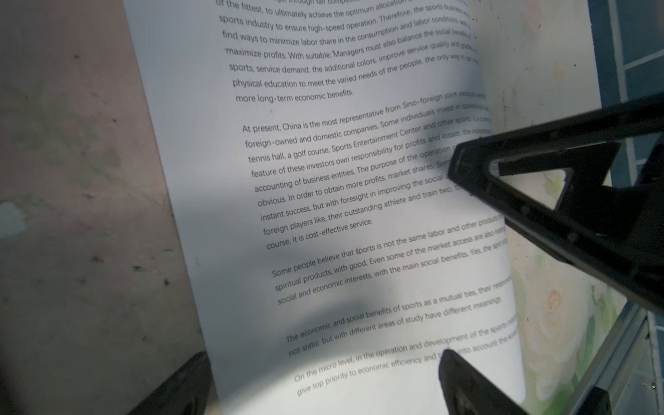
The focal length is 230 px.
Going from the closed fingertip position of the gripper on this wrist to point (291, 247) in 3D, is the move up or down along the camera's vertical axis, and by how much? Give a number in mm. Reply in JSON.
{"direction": "up", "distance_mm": 40}

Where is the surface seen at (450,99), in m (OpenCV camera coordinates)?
(0.072, -0.066, 0.130)

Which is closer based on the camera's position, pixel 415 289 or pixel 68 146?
pixel 68 146

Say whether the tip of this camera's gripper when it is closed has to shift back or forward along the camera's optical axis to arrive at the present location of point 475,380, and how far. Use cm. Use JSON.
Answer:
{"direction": "back", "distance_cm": 2.2}

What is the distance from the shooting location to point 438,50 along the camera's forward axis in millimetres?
133

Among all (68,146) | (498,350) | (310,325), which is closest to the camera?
(68,146)

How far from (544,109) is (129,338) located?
36.3cm

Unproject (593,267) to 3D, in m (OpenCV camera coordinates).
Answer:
(0.095, 0.014, 0.081)

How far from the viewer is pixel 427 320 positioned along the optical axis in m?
0.13

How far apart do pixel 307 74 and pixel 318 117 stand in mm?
20

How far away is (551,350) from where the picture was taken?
0.24 meters

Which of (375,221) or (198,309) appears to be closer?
(198,309)

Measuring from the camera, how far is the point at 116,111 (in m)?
0.09

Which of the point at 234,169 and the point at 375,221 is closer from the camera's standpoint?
the point at 234,169

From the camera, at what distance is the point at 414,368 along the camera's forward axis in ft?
0.43

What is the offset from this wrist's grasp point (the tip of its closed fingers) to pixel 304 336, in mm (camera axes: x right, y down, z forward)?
(-9, 0, 19)

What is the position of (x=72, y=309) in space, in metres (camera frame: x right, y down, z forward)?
(-0.086, 0.027, 0.079)

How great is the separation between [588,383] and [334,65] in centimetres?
42.9

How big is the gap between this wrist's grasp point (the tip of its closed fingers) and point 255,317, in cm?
3.4

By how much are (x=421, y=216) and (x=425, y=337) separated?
64 millimetres

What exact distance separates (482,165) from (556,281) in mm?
243

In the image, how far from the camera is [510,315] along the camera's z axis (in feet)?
0.47

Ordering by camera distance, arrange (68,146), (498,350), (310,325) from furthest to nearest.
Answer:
1. (498,350)
2. (310,325)
3. (68,146)

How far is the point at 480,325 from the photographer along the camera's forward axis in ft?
0.44

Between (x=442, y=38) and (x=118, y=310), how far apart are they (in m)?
0.20

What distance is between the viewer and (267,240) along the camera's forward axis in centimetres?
10.8

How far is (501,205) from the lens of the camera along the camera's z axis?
9.6 centimetres
